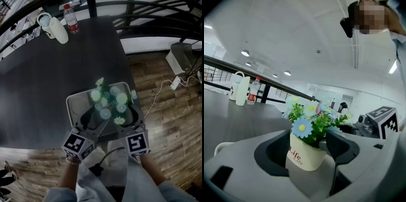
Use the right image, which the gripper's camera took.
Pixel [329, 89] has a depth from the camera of 469.2 centimeters.
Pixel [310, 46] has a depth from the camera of 236.6 centimeters.
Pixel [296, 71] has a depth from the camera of 478.2 centimeters.
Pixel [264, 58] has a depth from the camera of 404.8 centimeters.
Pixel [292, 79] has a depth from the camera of 501.7 centimeters.
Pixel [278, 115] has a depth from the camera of 44.3 centimeters.
